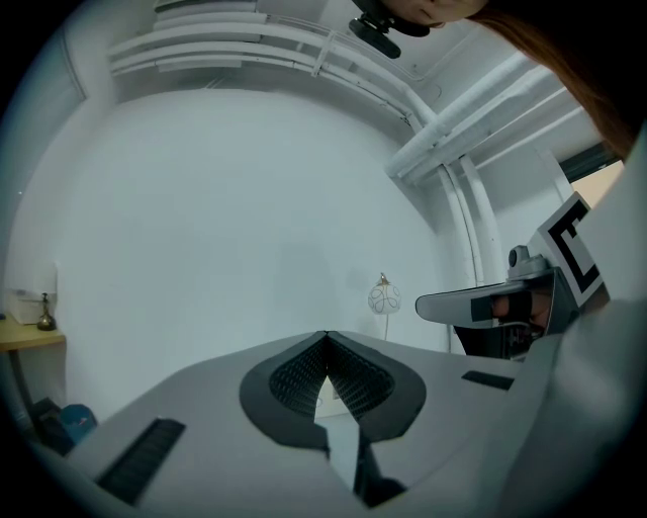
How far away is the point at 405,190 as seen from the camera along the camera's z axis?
3.719 ft

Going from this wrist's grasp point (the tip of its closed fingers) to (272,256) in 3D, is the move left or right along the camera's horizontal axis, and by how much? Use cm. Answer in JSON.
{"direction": "left", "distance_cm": 23.0}

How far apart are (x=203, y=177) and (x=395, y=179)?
132.1 centimetres

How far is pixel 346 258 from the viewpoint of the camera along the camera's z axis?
77.3 centimetres

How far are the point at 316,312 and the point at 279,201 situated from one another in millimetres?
550

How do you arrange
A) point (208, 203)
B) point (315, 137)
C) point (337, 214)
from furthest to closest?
point (315, 137) → point (337, 214) → point (208, 203)

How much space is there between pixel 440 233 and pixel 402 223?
19.64 inches

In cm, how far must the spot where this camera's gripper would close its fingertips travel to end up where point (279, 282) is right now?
55.6

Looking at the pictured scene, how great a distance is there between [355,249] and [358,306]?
0.977 feet

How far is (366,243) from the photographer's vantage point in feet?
2.769

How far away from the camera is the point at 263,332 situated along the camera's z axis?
0.562 meters

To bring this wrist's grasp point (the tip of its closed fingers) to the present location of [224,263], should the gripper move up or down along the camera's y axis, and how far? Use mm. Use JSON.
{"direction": "up", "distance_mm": 35}

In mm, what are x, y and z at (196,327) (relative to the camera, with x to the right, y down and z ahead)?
(-498, 268, 465)

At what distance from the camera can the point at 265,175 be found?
69.8cm

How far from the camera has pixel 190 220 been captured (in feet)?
1.735

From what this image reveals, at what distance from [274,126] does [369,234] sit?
92.7cm

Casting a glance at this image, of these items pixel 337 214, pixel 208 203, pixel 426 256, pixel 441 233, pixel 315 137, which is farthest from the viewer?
pixel 441 233

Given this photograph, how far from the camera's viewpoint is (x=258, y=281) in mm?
597

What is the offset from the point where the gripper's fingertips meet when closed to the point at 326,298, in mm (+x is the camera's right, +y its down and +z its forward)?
(2, 132, 581)

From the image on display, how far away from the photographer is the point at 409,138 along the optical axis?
1287mm

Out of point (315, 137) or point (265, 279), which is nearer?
point (265, 279)

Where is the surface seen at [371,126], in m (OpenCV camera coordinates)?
(0.475, -1.318, 1.203)

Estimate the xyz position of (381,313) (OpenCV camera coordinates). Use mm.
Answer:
(214, 201, 528)

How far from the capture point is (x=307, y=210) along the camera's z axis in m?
0.746

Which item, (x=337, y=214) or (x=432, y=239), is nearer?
(x=337, y=214)

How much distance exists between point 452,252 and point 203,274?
1.667 m
